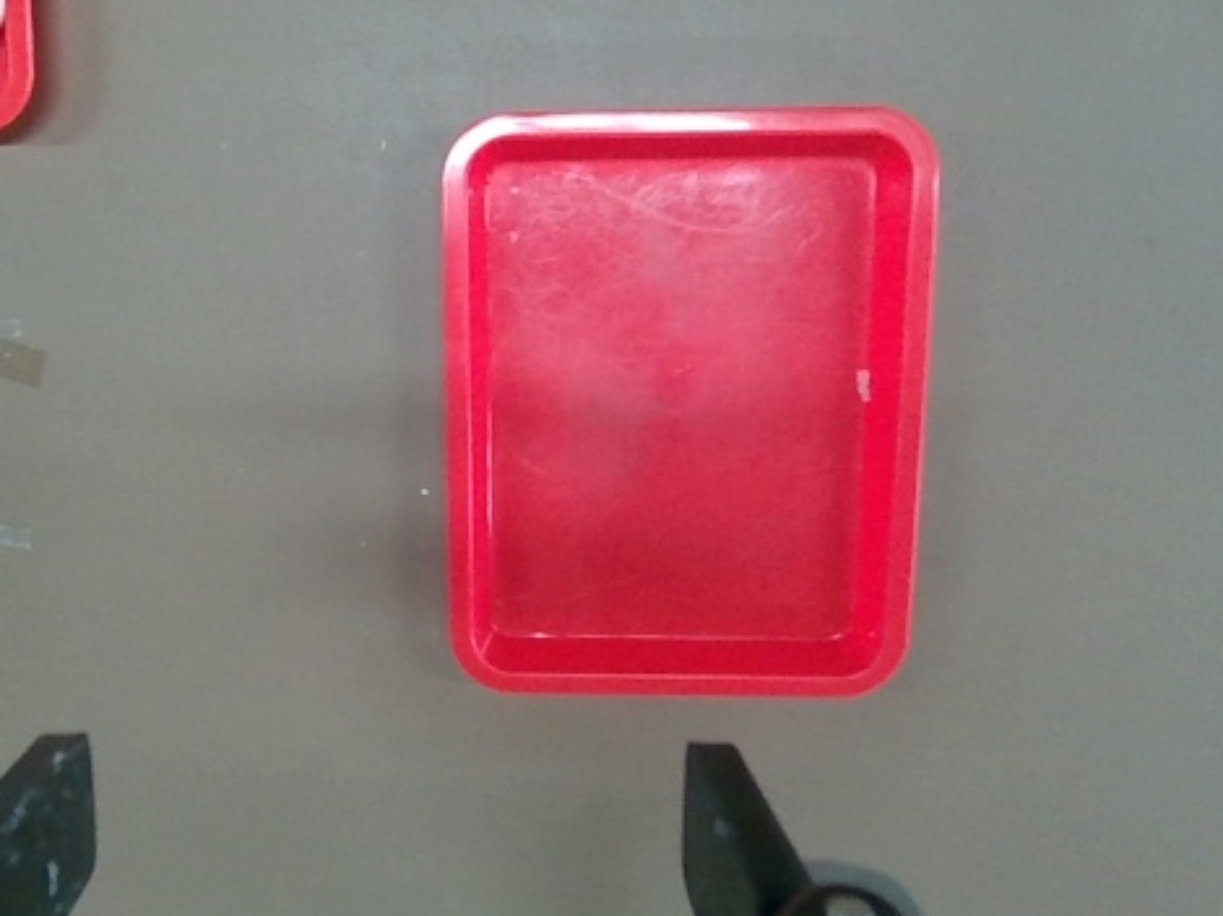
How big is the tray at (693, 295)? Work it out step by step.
True size ≈ 32.7 cm
Edges: (692, 115), (692, 693)
Size in pixels = 693 − 115 = 578 px
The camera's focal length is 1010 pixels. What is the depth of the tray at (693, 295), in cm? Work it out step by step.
Distance from the camera = focal length × true size ÷ size in pixels = 1010 × 32.7 ÷ 578 = 57.1 cm
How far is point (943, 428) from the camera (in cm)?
57.7
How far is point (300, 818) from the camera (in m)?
0.652
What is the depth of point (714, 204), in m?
0.564
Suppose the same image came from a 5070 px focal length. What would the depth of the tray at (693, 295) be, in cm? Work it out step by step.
Distance from the camera = focal length × true size ÷ size in pixels = 5070 × 32.7 ÷ 578 = 286.8 cm
